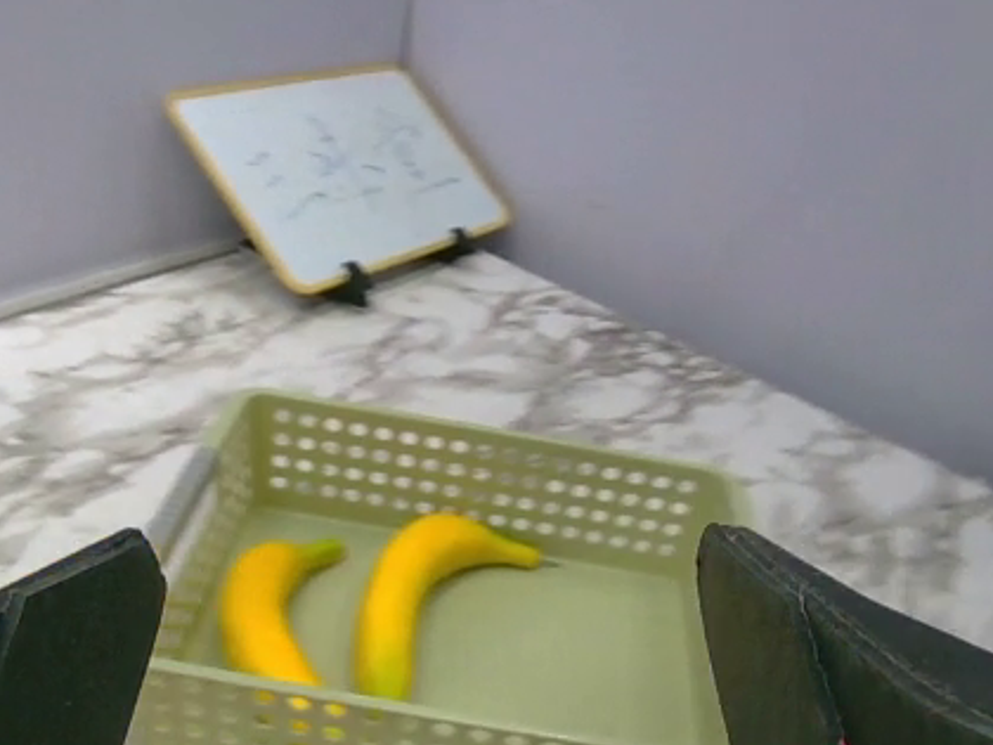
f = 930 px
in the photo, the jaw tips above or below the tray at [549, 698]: above
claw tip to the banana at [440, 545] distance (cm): 37
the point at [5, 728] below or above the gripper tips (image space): below
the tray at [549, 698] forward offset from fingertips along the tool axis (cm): 12
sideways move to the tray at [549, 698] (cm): right 5
